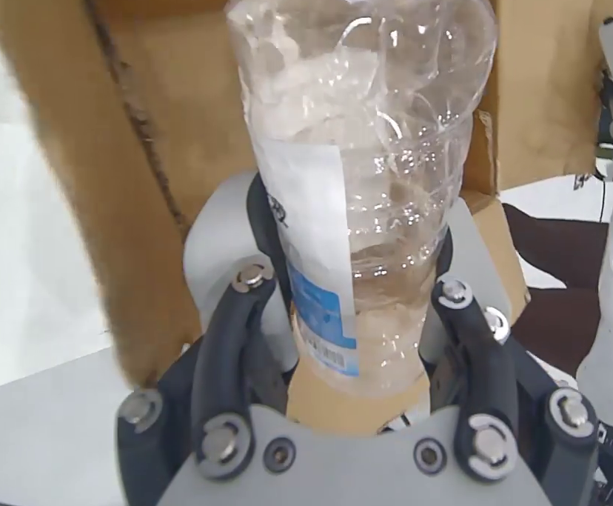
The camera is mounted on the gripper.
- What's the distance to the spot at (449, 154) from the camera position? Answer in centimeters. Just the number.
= 8.1
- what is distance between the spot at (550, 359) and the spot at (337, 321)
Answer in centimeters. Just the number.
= 88.7
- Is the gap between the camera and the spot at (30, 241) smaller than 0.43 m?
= yes
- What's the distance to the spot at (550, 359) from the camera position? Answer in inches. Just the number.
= 30.3
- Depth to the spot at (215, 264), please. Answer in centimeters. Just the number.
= 10.3
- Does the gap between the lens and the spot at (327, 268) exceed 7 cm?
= yes
